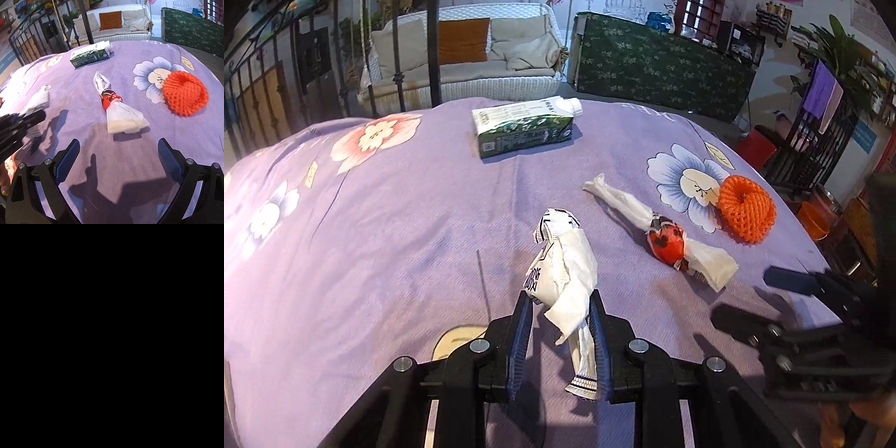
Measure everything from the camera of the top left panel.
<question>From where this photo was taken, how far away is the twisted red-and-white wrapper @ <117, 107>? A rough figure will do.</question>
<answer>15 centimetres</answer>
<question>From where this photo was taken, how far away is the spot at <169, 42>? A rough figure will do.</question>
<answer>149 centimetres</answer>
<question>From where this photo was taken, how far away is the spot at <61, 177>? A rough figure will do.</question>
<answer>7 centimetres</answer>
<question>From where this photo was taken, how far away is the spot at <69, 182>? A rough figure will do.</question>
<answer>12 centimetres</answer>
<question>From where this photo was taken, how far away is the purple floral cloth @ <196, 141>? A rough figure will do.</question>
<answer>11 centimetres</answer>
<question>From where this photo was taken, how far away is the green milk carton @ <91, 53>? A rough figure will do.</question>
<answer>27 centimetres</answer>
